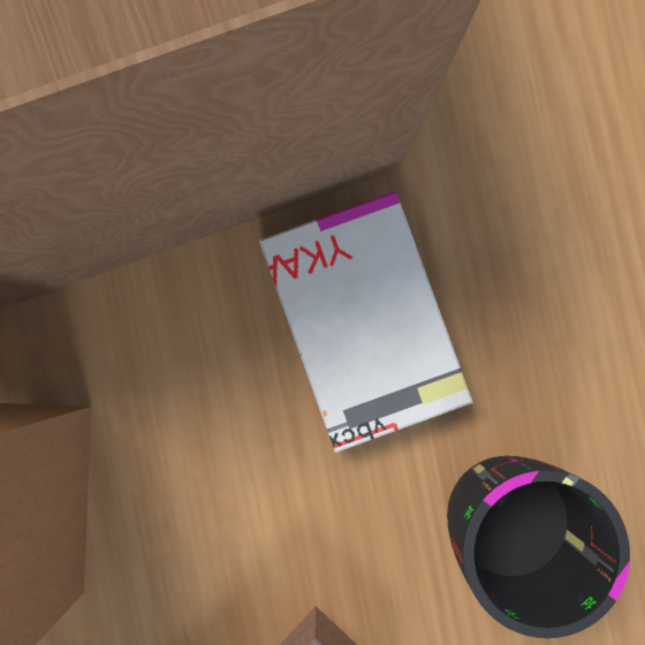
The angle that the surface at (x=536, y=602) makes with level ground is 88 deg.
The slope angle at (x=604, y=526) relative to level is 89 deg.
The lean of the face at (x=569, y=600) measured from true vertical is 1 deg.
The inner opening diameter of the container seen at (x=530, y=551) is 4.4 centimeters.
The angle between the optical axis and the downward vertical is 1 deg.
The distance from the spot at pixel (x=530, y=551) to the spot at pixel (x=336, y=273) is 12.1 centimeters.
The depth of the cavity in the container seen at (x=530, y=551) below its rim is 4.2 centimeters.
